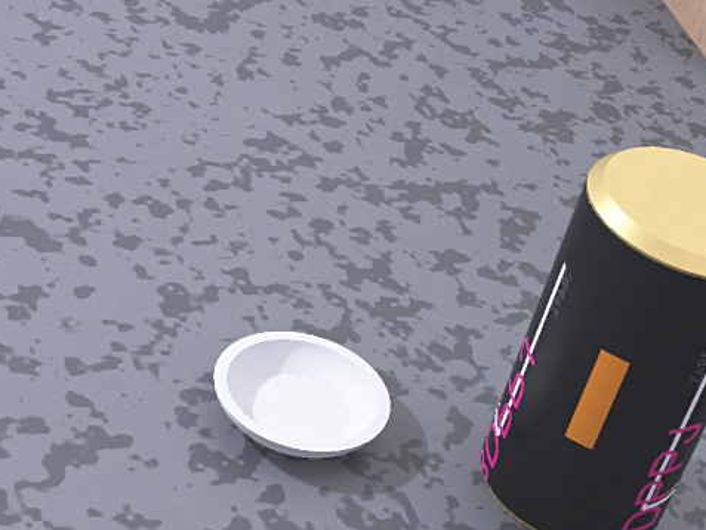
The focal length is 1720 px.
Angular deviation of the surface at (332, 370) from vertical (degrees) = 41°
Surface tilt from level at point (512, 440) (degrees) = 90°
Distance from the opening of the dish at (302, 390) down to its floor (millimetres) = 10mm
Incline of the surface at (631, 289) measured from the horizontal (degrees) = 90°
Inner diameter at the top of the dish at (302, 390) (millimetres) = 51mm
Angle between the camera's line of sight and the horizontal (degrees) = 35°
